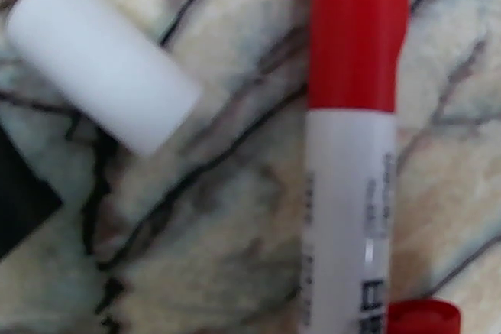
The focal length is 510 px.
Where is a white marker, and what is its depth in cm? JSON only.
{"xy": [346, 228], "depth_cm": 8.2}
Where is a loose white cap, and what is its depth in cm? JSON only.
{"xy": [102, 59], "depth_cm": 6.6}
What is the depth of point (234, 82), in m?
0.087
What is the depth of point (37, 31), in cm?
6.2
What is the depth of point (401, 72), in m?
0.101
